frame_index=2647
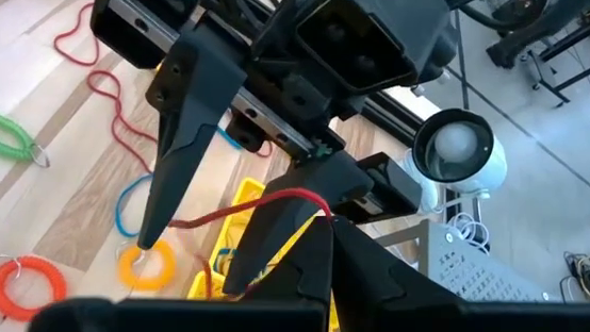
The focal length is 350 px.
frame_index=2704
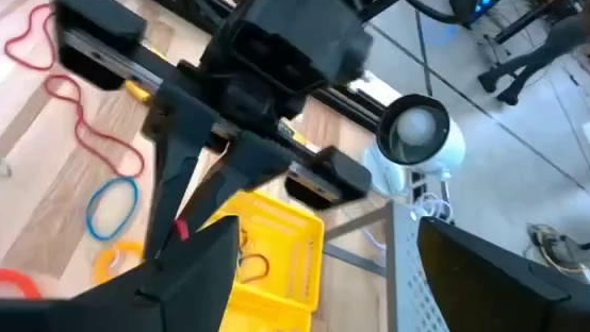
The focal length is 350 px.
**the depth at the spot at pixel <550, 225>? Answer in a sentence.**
Looking through the camera, the spot at pixel <550, 225> is about 126.1 inches away.

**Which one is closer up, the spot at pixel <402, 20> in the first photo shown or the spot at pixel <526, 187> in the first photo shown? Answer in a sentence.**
Between the spot at pixel <402, 20> in the first photo shown and the spot at pixel <526, 187> in the first photo shown, the lens is nearest to the spot at pixel <402, 20> in the first photo shown.

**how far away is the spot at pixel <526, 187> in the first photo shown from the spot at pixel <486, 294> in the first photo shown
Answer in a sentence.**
The distance from the spot at pixel <486, 294> in the first photo shown to the spot at pixel <526, 187> in the first photo shown is 121.5 inches.

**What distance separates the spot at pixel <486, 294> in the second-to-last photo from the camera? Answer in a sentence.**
Relative to the camera, the spot at pixel <486, 294> in the second-to-last photo sits at a depth of 13.9 inches.

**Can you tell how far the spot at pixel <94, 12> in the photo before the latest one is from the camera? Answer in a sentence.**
Looking through the camera, the spot at pixel <94, 12> in the photo before the latest one is about 6.1 inches away.

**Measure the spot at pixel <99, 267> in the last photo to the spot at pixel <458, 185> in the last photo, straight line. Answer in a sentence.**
The actual distance between the spot at pixel <99, 267> in the last photo and the spot at pixel <458, 185> in the last photo is close to 104.7 inches.

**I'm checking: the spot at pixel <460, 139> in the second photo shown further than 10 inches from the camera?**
Yes

